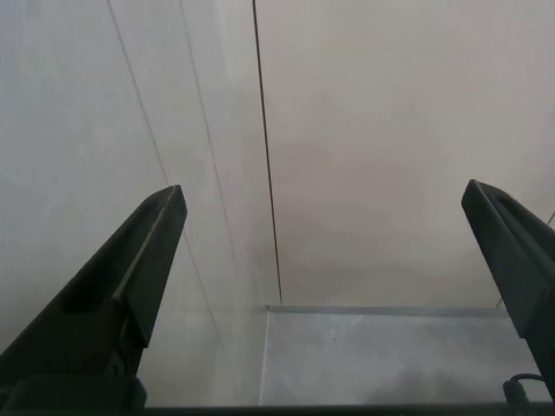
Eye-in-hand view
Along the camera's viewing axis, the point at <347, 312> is 83 cm out.
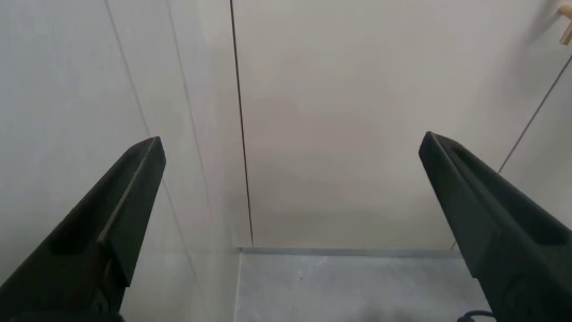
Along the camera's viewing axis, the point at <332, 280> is 80 cm out.
